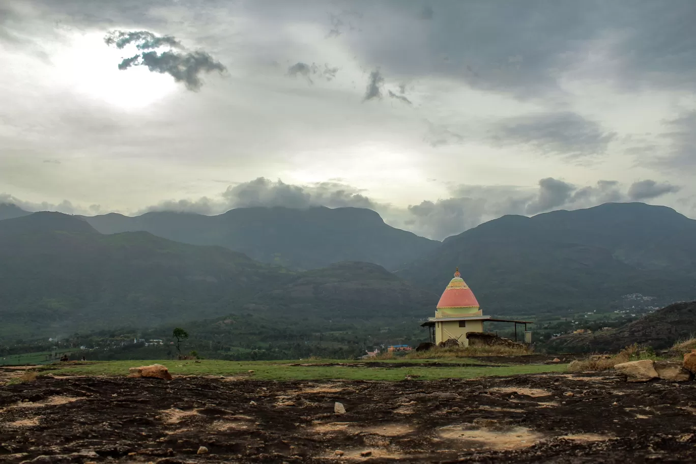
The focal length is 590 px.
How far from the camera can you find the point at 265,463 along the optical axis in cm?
739

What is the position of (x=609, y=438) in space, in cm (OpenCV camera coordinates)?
(353, 279, 794)

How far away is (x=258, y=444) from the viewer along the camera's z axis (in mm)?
8312

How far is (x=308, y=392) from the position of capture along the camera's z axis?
14.2 m

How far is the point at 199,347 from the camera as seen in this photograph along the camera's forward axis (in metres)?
69.8

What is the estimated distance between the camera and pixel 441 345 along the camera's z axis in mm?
34094

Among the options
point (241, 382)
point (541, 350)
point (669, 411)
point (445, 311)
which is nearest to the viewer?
point (669, 411)

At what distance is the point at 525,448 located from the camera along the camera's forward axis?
7.68 m

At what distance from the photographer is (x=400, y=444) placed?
329 inches

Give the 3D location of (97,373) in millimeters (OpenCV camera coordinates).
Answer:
(-7706, 4351, 18125)

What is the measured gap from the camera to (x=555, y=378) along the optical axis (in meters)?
14.9

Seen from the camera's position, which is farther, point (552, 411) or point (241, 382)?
point (241, 382)

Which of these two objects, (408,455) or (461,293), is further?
(461,293)

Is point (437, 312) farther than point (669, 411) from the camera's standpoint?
Yes

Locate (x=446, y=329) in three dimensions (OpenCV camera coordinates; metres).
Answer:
(6.12, 6.09, 36.56)

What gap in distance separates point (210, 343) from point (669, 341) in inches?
2217

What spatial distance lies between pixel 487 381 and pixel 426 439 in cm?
734

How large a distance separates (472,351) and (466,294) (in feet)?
23.2

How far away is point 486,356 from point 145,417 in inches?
855

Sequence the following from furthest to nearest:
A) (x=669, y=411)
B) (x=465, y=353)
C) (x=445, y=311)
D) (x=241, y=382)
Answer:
(x=445, y=311)
(x=465, y=353)
(x=241, y=382)
(x=669, y=411)

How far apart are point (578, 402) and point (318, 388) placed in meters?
6.34

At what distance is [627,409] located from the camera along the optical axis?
9.90 meters

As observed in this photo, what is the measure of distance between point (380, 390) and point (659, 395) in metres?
6.07
